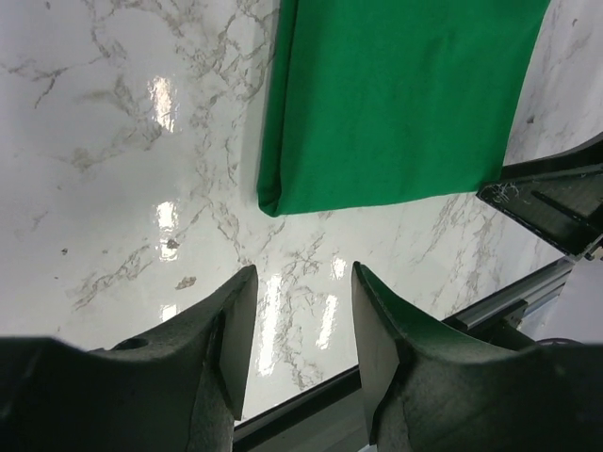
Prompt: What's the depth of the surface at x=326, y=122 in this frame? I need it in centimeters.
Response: 17.8 centimeters

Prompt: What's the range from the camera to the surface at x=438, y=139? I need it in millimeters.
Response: 232 millimeters

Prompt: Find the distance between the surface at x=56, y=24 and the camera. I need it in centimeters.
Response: 11.8 centimeters

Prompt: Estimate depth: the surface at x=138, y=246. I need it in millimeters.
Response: 168 millimeters

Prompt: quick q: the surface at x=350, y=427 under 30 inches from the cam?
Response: yes

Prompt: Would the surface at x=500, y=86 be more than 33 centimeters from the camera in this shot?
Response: no

